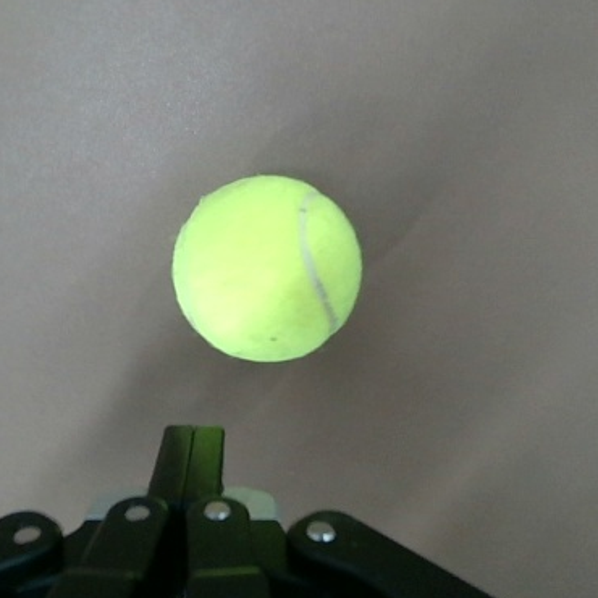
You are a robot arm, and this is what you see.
Say the depth of the tennis ball. Answer in cm. No need to be exact. Leave out the unit. -> 20
What gripper opening do I need for the tennis ball in cm? No need to be exact. Leave out the unit. -> 6
